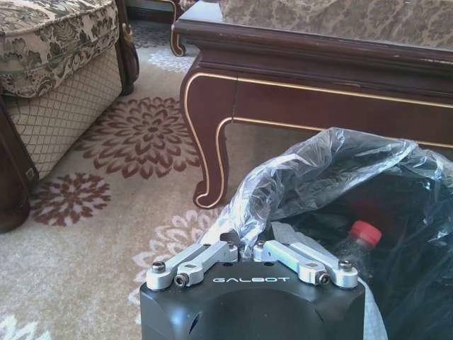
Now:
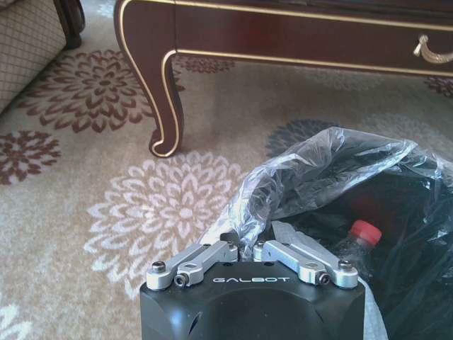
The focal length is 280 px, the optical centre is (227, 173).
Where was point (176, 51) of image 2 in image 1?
[232, 118]
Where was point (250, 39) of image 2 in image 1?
[303, 112]
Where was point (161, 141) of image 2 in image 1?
[206, 193]
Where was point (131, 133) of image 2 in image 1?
[175, 181]
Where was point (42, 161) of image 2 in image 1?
[94, 204]
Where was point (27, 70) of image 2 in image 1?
[88, 117]
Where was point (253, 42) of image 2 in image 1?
[305, 115]
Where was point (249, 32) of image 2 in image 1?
[302, 107]
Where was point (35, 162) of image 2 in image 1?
[87, 205]
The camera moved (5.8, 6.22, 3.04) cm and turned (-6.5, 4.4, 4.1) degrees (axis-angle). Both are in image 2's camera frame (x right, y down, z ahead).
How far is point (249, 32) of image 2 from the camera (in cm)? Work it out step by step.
Match in image 1: (302, 107)
Lens distortion: small
Corrected for the turn = (302, 107) rotated by (6.5, -4.4, -4.1) degrees = (275, 69)
Disparity in y = 69 - 32 = 37 px
Pixels from centre = 69 - 173 = -104 px
Depth = (focal length * move down - pixels from centre * move ahead) / disparity = (280 * 6.22 - (-104) * 3.04) / 37 = (1741.6 - (-316.16)) / 37 = 2057.76 / 37 = 55.6 cm
